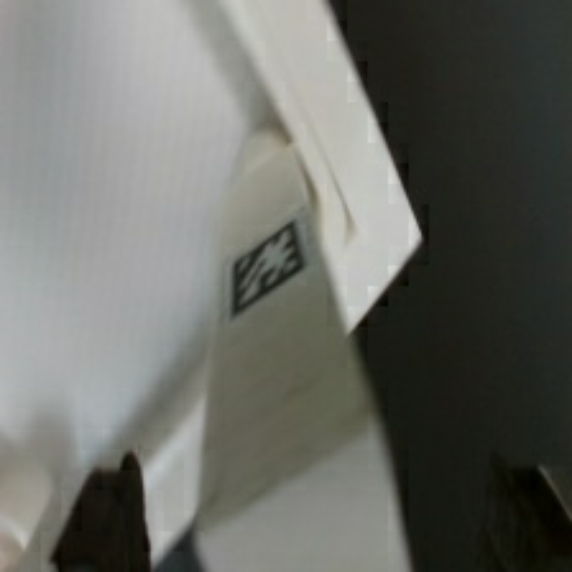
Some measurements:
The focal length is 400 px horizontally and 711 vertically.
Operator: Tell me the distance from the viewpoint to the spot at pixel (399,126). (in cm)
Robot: about 18.9 cm
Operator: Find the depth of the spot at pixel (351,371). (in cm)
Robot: about 7.3 cm
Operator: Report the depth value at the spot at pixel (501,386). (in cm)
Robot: about 23.0 cm
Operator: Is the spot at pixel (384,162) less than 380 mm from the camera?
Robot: yes
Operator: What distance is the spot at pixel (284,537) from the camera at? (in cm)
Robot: about 7.0 cm
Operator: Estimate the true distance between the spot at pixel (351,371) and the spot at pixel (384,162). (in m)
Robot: about 0.102 m
